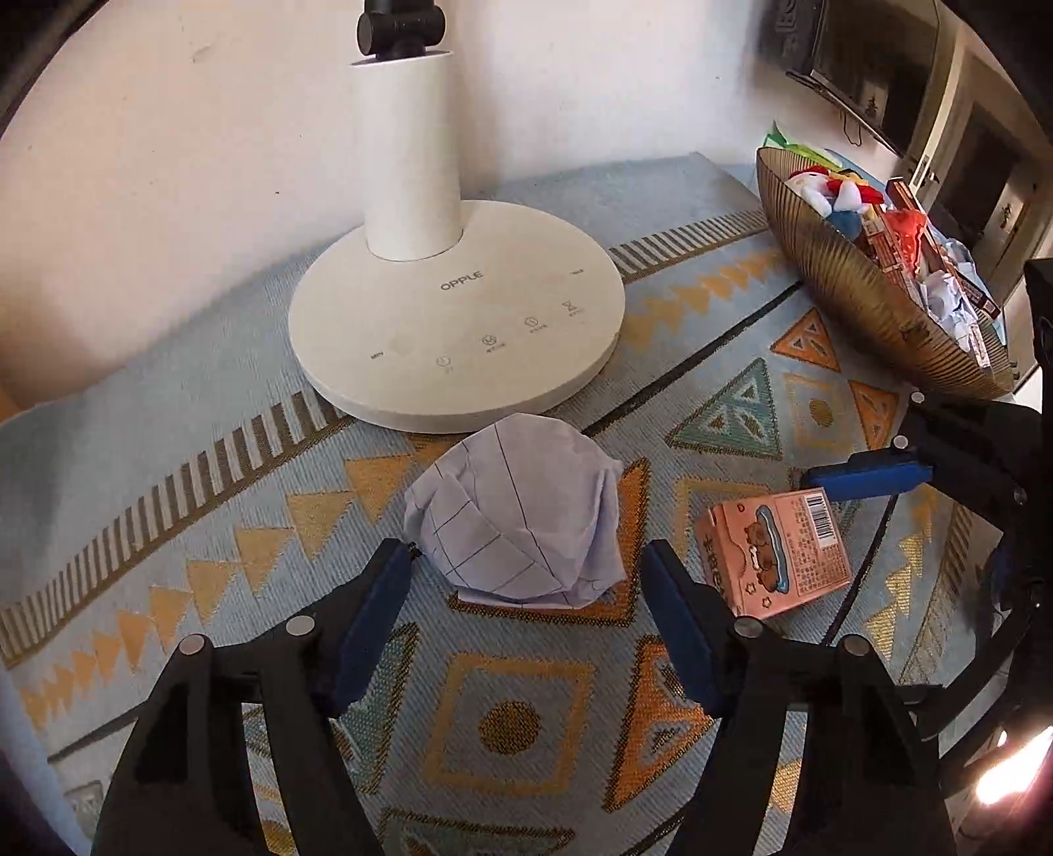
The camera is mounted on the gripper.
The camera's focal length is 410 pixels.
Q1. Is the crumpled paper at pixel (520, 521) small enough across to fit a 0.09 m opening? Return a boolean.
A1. true

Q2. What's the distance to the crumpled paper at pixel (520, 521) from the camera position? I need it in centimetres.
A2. 10.3 cm

